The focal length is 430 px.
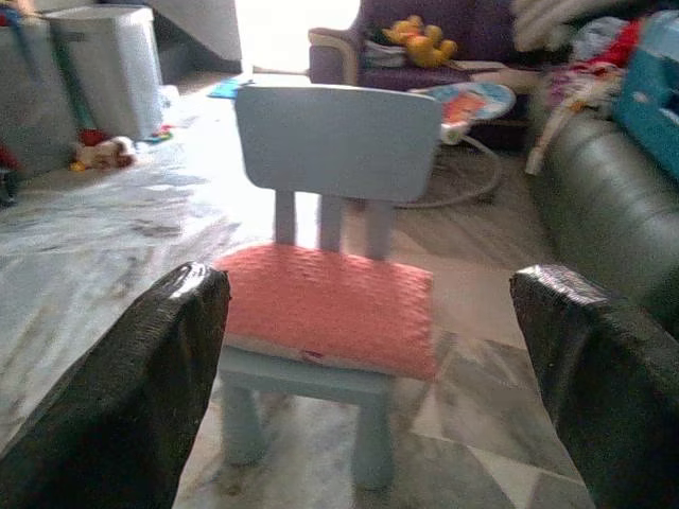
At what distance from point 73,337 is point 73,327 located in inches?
1.51

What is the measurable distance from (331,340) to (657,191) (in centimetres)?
74.3

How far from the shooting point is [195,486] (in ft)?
2.686

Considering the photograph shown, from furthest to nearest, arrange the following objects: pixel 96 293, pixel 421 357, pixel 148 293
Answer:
1. pixel 96 293
2. pixel 421 357
3. pixel 148 293

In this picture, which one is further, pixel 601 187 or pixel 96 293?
pixel 96 293

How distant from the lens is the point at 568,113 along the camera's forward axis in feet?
4.280

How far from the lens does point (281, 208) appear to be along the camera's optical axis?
82.7 cm

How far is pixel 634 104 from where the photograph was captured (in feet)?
3.564

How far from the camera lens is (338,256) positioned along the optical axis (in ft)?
2.609

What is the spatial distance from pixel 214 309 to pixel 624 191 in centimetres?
107.5

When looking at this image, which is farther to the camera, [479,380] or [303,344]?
[479,380]

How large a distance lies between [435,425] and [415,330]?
37.3 cm

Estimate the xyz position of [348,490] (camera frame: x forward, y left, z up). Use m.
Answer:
(0.821, -0.010, -0.460)

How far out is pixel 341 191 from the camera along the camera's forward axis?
0.784 m

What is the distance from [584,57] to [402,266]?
116.1 cm

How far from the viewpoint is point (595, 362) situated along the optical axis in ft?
0.237

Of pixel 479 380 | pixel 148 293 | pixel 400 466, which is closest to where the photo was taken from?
pixel 148 293

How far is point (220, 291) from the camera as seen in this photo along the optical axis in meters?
0.096

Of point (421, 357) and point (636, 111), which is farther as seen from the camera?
point (636, 111)

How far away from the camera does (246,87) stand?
2.417 ft

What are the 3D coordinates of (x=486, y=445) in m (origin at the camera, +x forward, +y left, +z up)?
(0.894, -0.297, -0.408)

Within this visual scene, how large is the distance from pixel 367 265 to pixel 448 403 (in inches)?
16.47

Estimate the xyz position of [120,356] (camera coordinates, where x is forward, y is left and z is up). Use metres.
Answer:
(0.063, 0.033, -0.016)
